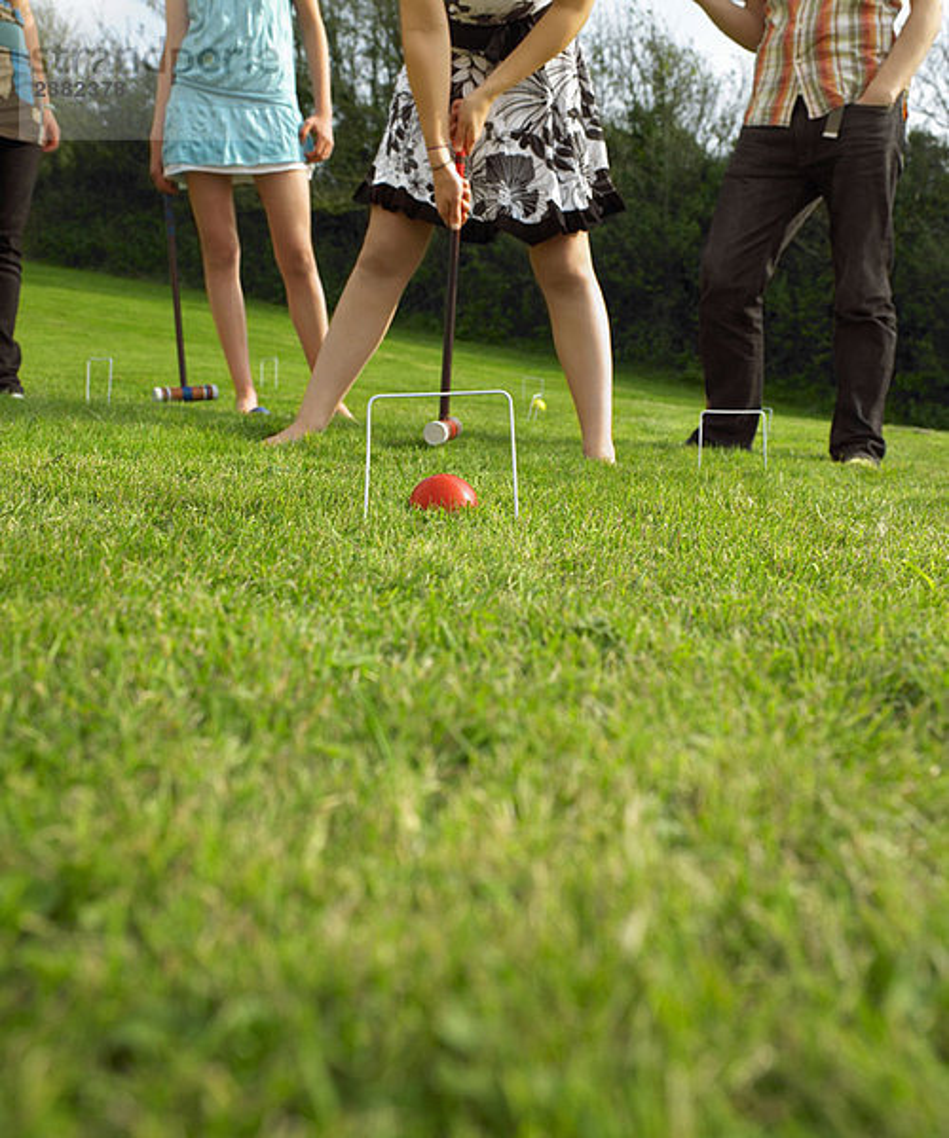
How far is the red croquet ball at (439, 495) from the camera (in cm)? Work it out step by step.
Opposite edges: (408, 499), (477, 498)
Physical span ≈ 16.9 cm
Span in pixels = √((477 − 408)² + (499 − 498)²) = 69 px
Focal length ≈ 950 px
Distance = focal length × physical span / span in pixels = 950 × 16.9 / 69 = 232.7 cm
